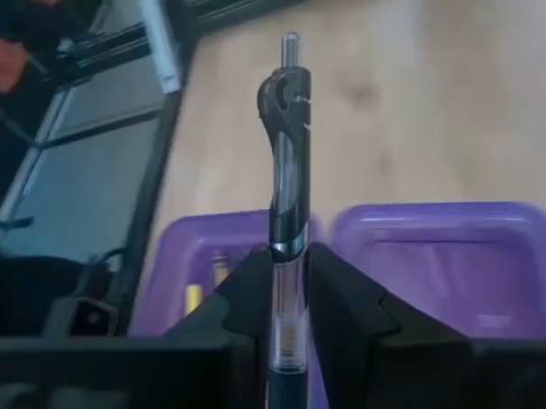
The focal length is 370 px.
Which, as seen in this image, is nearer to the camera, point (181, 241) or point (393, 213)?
point (393, 213)

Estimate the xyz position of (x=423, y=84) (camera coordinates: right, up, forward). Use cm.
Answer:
(12.9, 10.3, 32.2)

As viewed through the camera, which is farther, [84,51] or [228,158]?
[84,51]

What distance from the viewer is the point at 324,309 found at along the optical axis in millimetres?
87

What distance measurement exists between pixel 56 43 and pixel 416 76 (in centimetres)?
48.6

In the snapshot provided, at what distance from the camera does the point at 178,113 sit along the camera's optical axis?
420 millimetres

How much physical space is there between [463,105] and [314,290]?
0.877 ft

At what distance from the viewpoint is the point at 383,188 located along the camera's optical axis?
11.40 inches

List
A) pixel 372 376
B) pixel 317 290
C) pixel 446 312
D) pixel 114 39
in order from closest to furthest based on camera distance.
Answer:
pixel 372 376, pixel 317 290, pixel 446 312, pixel 114 39

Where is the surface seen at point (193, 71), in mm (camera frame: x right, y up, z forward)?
(-97, 164, 449)

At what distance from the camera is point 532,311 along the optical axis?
0.22m

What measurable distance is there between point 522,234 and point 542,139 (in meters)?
0.07

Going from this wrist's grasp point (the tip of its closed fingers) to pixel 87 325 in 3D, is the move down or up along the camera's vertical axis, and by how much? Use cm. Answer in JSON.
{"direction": "down", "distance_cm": 7.5}

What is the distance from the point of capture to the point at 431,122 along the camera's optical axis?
30.1cm

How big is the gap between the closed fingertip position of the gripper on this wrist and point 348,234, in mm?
168

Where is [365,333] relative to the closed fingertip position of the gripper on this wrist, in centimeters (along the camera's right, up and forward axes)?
(1.0, -0.4, -4.5)

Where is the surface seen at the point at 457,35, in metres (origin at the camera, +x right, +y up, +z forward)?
(0.164, 0.150, 0.334)

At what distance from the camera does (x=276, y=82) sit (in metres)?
0.10

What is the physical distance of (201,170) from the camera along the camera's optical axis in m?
0.36

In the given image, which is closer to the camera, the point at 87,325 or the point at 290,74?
the point at 290,74

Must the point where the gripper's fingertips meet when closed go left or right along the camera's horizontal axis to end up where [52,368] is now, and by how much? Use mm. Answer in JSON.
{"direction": "left", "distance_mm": 26}

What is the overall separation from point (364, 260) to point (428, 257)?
4.1 cm

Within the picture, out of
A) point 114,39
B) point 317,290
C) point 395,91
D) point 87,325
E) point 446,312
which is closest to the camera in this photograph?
point 317,290

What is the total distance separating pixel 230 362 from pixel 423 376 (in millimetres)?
28

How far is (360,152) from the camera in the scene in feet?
1.02

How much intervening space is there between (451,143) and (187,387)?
29.7 centimetres

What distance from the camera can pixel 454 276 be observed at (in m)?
0.24
